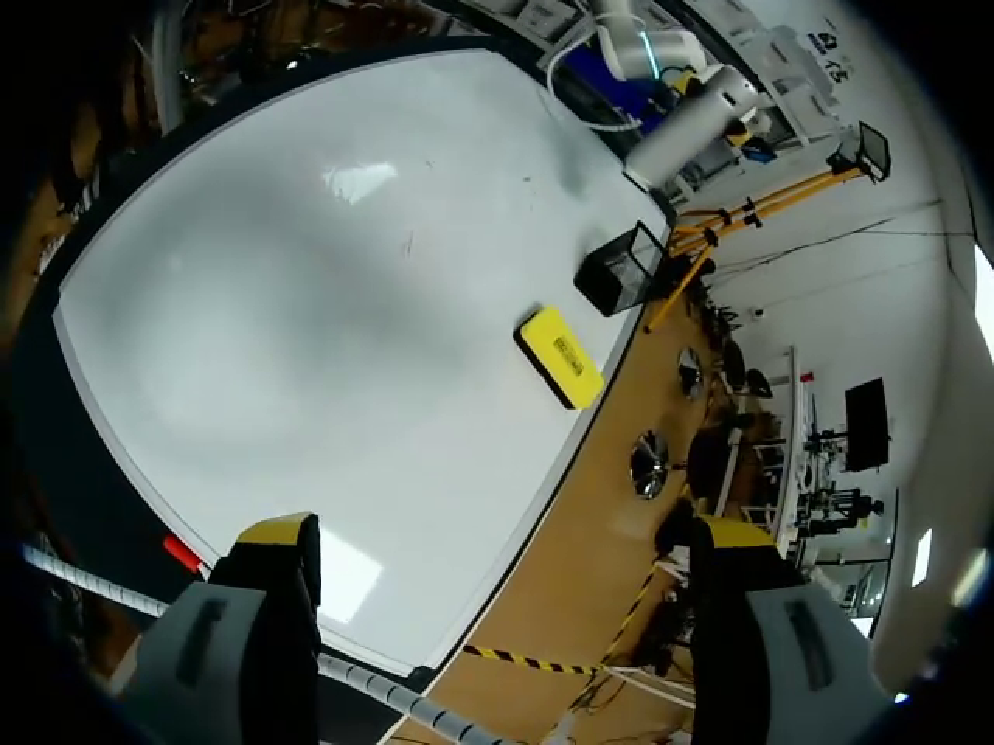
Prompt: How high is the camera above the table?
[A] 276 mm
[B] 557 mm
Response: [A] 276 mm

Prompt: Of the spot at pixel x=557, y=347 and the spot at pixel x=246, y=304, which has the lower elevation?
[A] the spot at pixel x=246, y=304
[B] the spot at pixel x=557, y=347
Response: [A] the spot at pixel x=246, y=304

